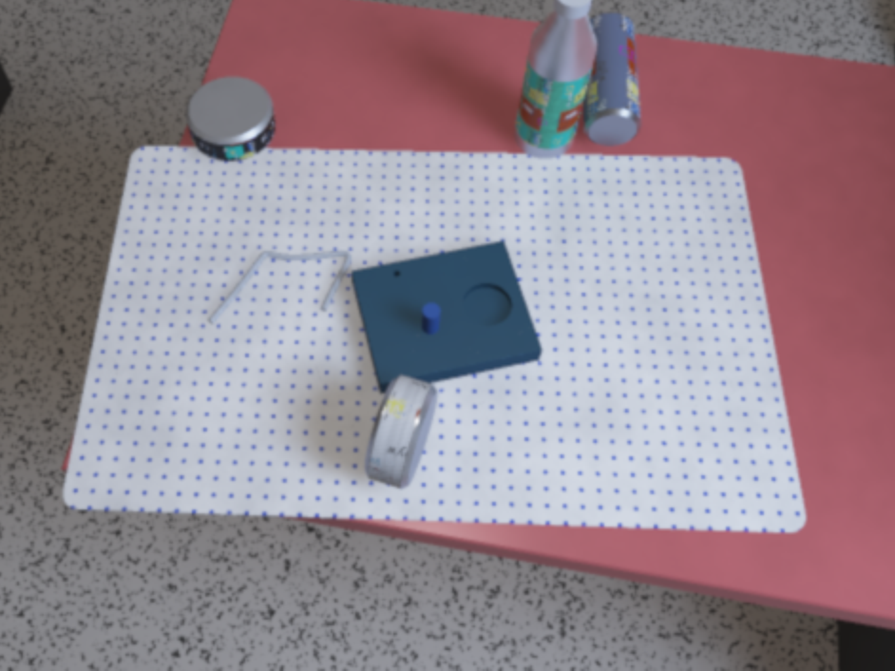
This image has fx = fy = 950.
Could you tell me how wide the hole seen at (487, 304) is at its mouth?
4cm
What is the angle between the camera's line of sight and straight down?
28 degrees
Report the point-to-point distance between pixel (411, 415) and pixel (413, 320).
13cm
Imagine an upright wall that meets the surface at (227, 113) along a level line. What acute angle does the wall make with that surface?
90 degrees
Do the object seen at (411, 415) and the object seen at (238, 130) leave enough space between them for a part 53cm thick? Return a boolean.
False
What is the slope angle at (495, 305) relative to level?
1 degree
